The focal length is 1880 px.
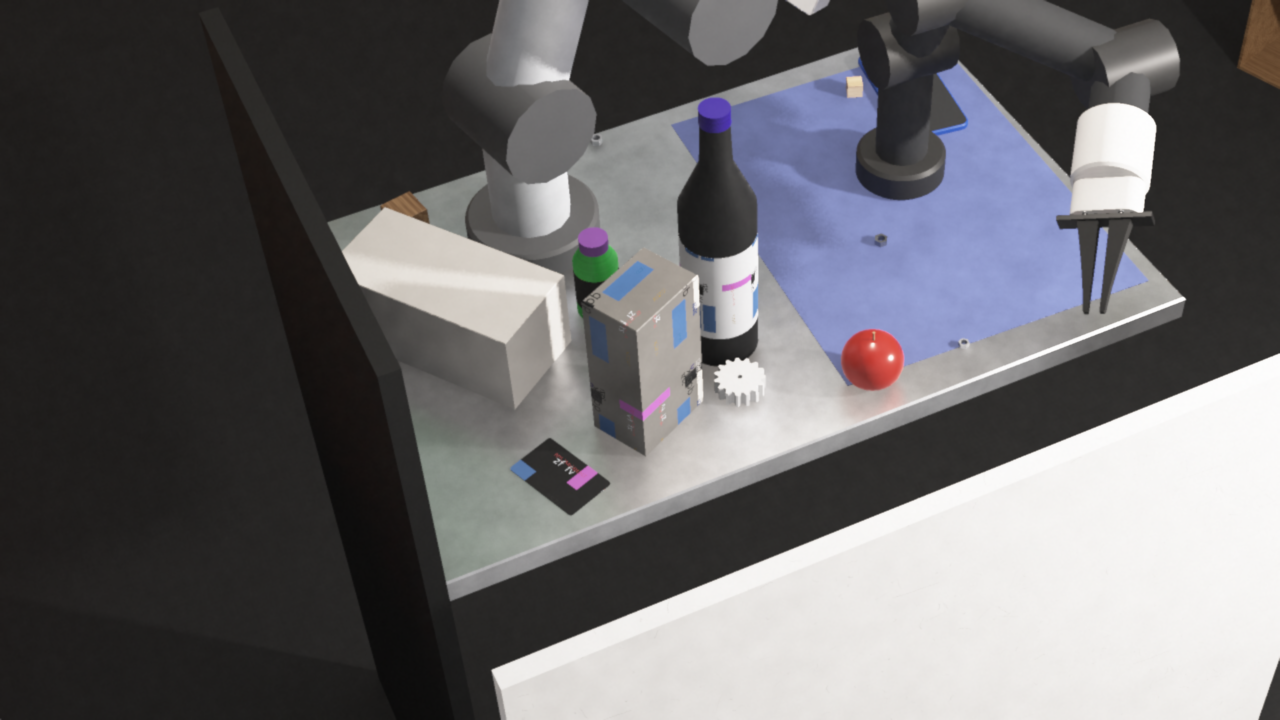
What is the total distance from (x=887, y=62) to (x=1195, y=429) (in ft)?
1.70

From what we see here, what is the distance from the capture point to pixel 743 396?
6.043ft

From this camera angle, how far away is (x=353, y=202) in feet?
11.09

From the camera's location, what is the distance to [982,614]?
167.0 cm

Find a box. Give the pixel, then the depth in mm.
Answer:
[644,350], 1710 mm

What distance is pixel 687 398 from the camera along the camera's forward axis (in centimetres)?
182.4

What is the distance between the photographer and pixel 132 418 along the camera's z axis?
304.7cm

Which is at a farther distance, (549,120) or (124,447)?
(124,447)

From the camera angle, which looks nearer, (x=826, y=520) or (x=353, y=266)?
(x=353, y=266)

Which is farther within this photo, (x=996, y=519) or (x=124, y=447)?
(x=124, y=447)

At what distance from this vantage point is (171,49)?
3.72 m

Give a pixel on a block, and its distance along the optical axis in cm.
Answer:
(854, 87), 215.1 cm

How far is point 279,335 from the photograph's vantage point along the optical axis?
10.365 ft

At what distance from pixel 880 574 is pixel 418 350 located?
56.4 centimetres

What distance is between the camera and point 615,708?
1.52 metres

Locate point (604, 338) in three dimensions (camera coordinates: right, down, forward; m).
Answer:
(-0.033, -0.020, 1.725)

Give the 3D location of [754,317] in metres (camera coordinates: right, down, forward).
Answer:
(0.113, -0.042, 1.862)

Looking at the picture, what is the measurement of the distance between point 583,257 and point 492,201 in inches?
5.82

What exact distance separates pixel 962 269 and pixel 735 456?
0.35 m
